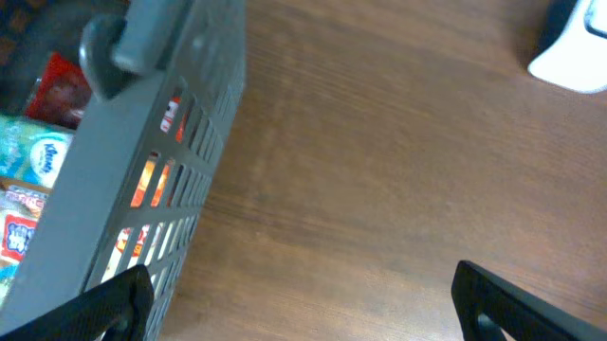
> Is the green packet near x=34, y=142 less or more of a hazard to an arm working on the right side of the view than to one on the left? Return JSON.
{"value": "less"}
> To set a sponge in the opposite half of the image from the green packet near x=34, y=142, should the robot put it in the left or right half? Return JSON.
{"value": "right"}
